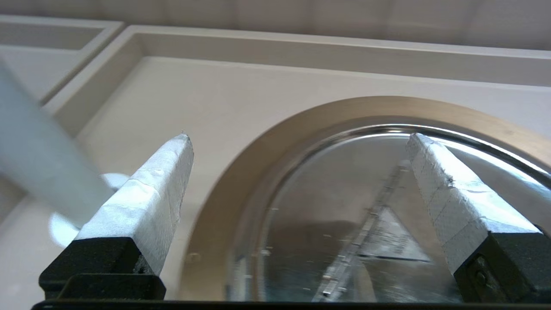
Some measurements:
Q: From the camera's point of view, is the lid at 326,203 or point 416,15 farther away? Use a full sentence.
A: Between point 416,15 and the lid at 326,203, the object deeper in the scene is point 416,15.
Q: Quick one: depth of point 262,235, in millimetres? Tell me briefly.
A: Point 262,235 appears at a camera distance of 179 mm.
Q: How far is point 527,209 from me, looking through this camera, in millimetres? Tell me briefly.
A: The distance from the camera to point 527,209 is 183 mm.
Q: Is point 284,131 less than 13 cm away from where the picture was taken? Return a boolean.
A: False
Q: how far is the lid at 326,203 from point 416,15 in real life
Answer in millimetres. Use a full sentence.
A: The distance from point 416,15 to the lid at 326,203 is 234 mm.
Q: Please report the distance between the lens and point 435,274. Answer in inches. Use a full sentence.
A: From the viewpoint of this photo, point 435,274 is 6 in away.
